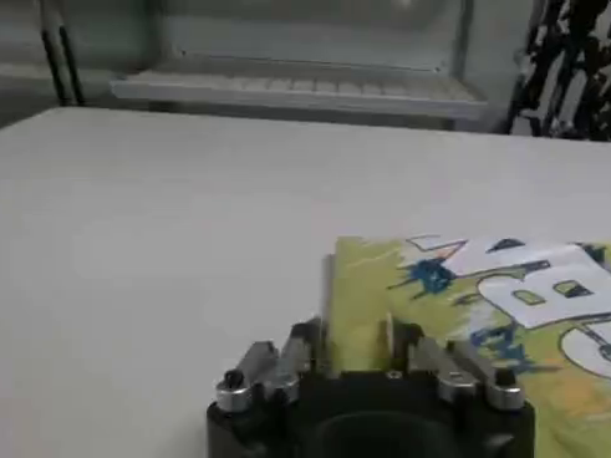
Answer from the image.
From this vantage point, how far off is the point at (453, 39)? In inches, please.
48.2
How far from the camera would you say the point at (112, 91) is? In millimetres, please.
1009
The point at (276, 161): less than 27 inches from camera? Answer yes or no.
Yes
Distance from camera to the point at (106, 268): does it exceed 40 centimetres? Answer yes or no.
No
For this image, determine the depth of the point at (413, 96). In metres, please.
0.972
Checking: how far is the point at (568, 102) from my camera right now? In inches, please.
39.8
